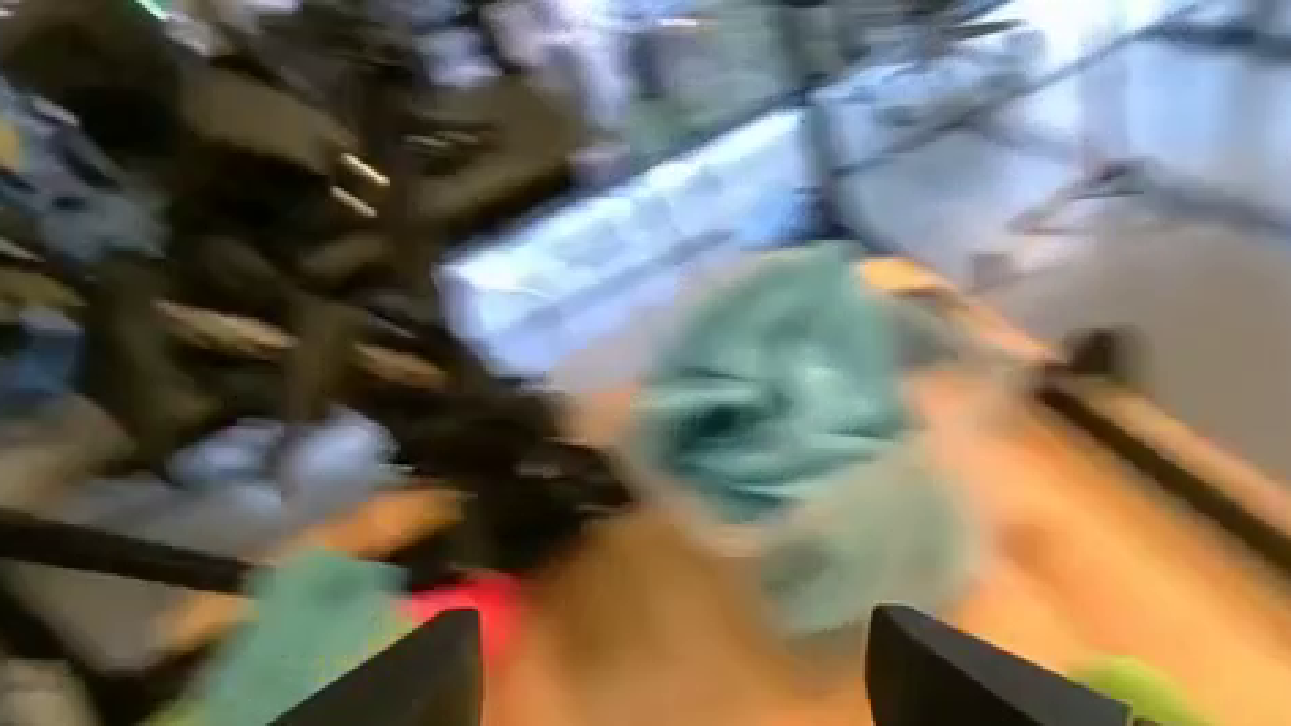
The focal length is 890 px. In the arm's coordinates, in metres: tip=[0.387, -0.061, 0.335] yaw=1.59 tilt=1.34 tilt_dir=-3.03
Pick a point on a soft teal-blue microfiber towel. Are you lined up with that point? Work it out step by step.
Soft teal-blue microfiber towel: at (771, 408)
Going straight down, the gripper lands: below the picture
Gap right in the picture ≈ 0.016 m
Gap up in the picture ≈ 0.350 m
Picture right, in the arm's axes = (cos(yaw), sin(yaw)) = (cos(1.59), sin(1.59)) = (-0.019, 1.000)
Picture up, in the arm's axes = (-sin(yaw), cos(yaw)) = (-1.000, -0.019)
Move = gap right × picture right + gap up × picture up = 0.016 × (-0.019, 1.000) + 0.350 × (-1.000, -0.019) = (-0.350, 0.009) m
New position = tip + move = (0.387, -0.061) + (-0.350, 0.009) = (0.037, -0.052) m
Length of the move = √((-0.350)² + 0.009²) = 0.350 m
Lined up (within 0.02 m)? 0.350 ≥ 0.02, so no
